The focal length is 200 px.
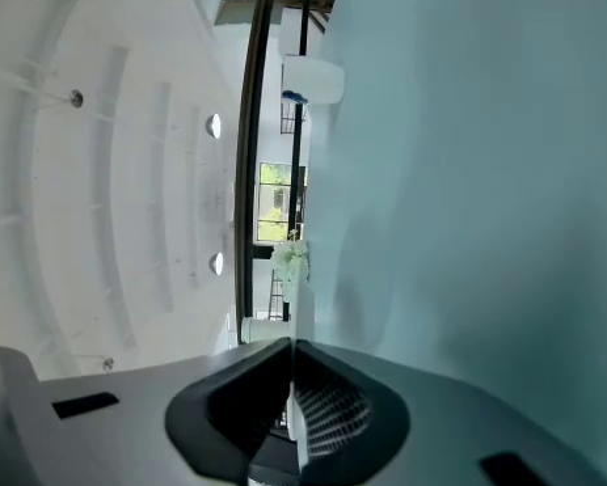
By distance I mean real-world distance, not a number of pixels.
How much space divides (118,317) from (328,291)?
13.590 ft

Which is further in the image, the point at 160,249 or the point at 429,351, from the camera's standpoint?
the point at 160,249

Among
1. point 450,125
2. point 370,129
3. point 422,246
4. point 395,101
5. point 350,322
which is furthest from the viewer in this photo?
point 350,322

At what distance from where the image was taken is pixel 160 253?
148.05 inches

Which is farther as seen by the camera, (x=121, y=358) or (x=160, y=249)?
(x=160, y=249)

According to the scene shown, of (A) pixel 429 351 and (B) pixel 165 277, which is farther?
(B) pixel 165 277

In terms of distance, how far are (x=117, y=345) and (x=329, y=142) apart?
4331 mm

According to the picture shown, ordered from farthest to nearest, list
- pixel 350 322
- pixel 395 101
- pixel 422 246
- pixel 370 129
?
pixel 350 322, pixel 370 129, pixel 395 101, pixel 422 246

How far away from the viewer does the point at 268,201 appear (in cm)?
673.0

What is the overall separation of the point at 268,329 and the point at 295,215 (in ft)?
1.549

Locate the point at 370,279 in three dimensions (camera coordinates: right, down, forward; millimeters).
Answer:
(60, 32, 171)

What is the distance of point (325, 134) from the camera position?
37.2 cm

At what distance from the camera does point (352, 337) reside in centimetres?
19.8

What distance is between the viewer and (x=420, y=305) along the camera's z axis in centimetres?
10.4

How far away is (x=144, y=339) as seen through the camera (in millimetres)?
3087

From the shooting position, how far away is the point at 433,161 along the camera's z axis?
0.321ft

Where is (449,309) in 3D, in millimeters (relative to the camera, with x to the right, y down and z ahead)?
(71, 32, 82)

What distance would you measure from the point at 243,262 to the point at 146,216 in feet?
12.554

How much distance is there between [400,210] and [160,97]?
501.7 centimetres

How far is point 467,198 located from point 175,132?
17.126 ft

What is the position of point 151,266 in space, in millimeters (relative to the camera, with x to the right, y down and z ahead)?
(-3173, 488, 3489)

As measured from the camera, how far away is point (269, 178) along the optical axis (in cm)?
688.1

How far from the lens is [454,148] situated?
3.20 inches
